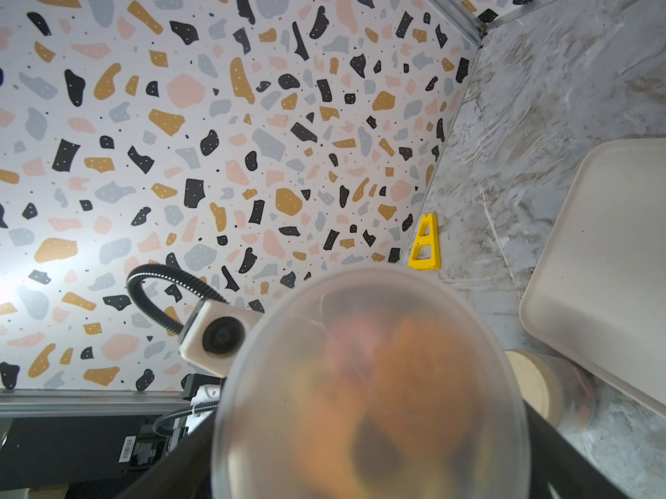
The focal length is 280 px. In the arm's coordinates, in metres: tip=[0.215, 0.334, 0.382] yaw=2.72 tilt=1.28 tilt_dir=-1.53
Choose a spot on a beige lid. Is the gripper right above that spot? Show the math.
Beige lid: at (538, 387)
Going straight down, the gripper lands at: (375, 407)
Error right in the image ≈ -0.076 m (as if seen from straight overhead; perspective puts the point's pixel right of the landing spot)
Error up in the image ≈ 0.034 m
Image right, in the arm's axes = (cos(yaw), sin(yaw)) = (cos(2.72), sin(2.72)) = (-0.912, 0.409)
Image up, in the arm's axes = (-sin(yaw), cos(yaw)) = (-0.409, -0.912)
Move = error right · image right + error up · image up = -0.076 · (-0.912, 0.409) + 0.034 · (-0.409, -0.912) = (0.055, -0.062) m
Target = tip + move = (0.215, 0.334) + (0.055, -0.062) = (0.270, 0.272) m
Distance to move = √(0.055² + (-0.062)²) = 0.083 m
Lined up (within 0.02 m)? 0.083 ≥ 0.02, so no
